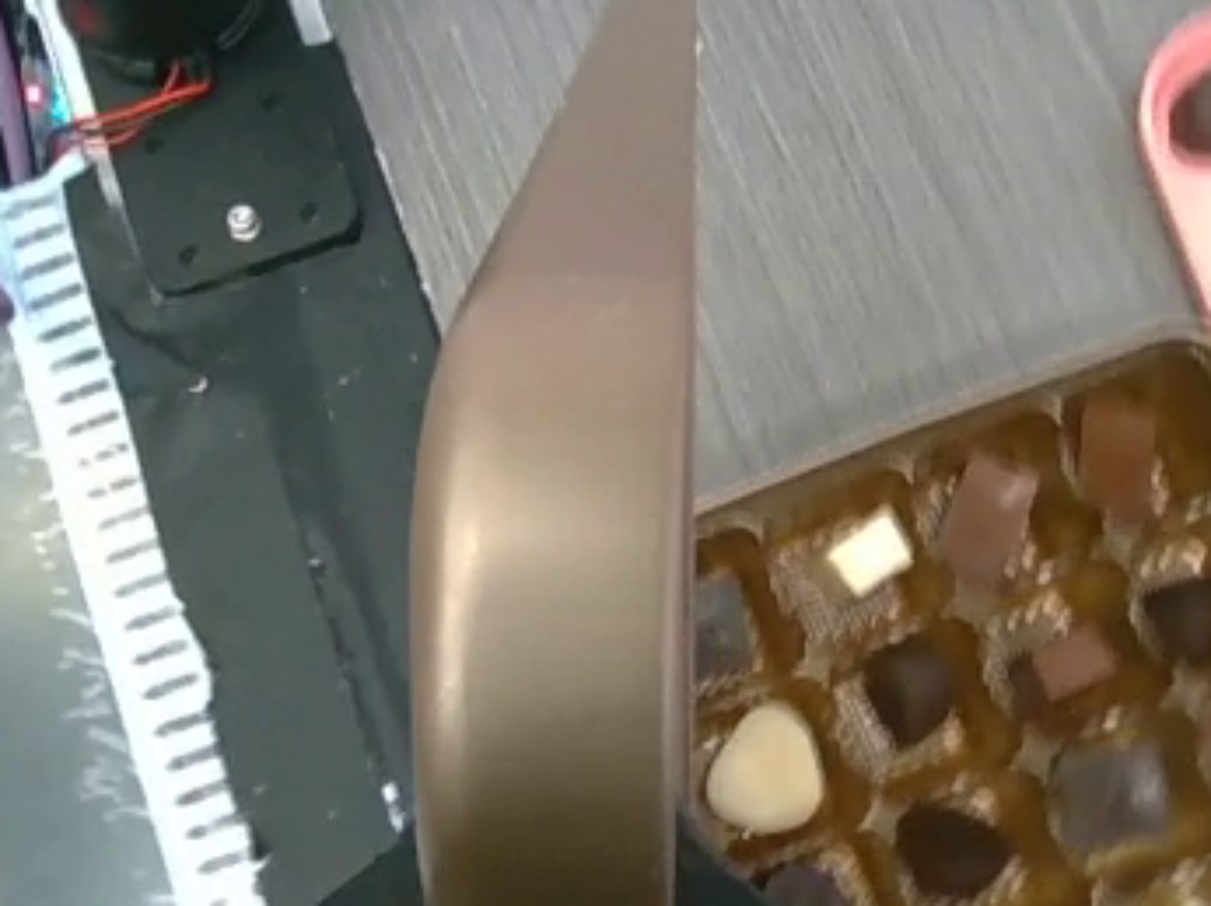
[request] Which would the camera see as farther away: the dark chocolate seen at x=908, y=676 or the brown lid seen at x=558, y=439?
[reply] dark chocolate
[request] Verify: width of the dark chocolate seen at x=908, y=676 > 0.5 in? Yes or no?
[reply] yes
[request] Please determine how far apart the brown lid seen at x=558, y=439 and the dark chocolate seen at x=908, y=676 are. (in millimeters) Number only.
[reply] 333
